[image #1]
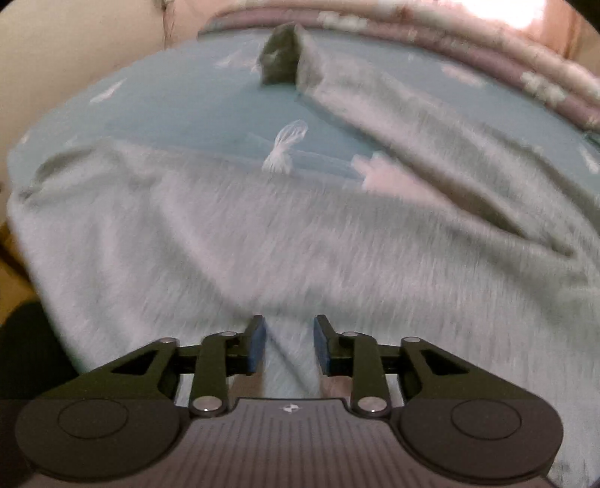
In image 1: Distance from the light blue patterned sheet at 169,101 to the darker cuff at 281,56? 21 cm
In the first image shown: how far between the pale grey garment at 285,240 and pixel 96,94 82 cm
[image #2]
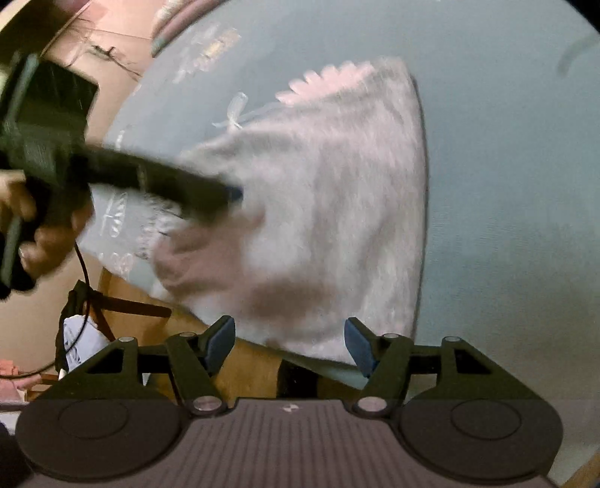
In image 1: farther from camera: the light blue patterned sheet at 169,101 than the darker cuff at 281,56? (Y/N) Y
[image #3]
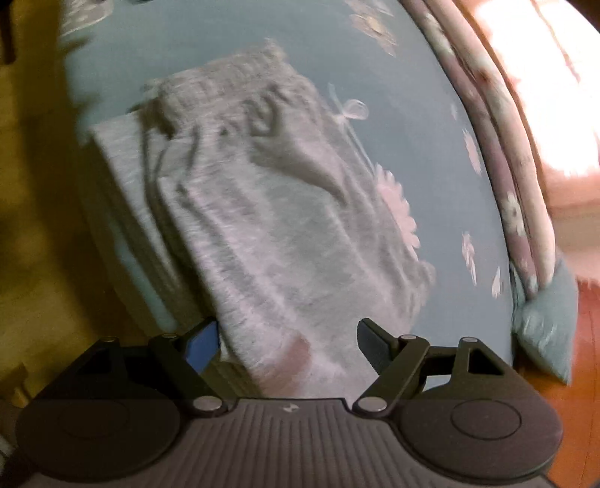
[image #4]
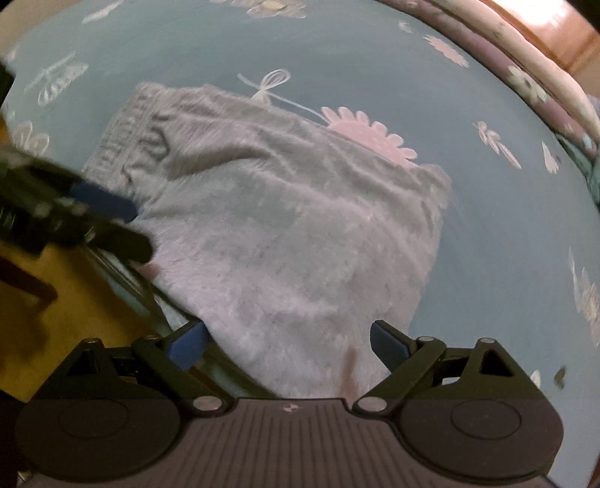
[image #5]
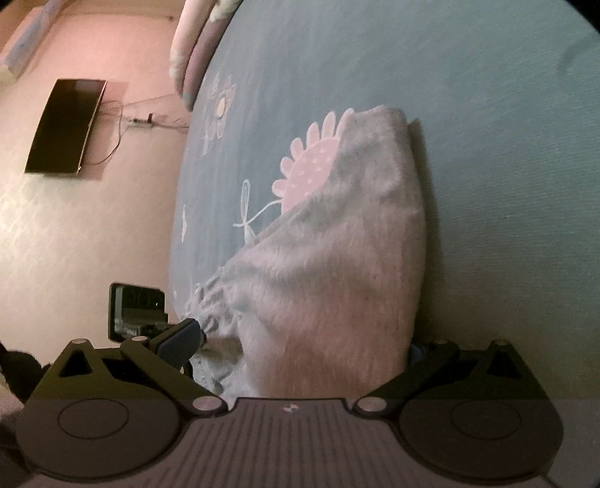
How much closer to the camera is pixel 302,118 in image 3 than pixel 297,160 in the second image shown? 3 cm
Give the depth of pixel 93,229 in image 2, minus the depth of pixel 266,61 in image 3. 47 cm
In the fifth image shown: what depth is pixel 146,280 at 158 cm
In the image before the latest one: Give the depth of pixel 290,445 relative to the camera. 5 cm
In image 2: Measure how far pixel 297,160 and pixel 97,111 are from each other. 184 cm
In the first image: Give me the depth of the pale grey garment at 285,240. 21 cm
